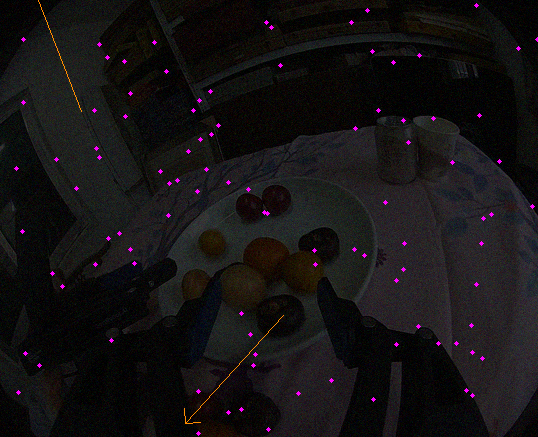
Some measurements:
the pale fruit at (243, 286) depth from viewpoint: 16.9 cm
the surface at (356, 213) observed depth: 21.4 cm
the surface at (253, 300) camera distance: 17.0 cm
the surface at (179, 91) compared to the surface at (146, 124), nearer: The surface at (179, 91)
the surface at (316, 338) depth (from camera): 12.8 cm
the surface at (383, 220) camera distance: 22.6 cm
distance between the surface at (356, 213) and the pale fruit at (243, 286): 14.1 cm
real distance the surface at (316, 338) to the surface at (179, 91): 142.3 cm
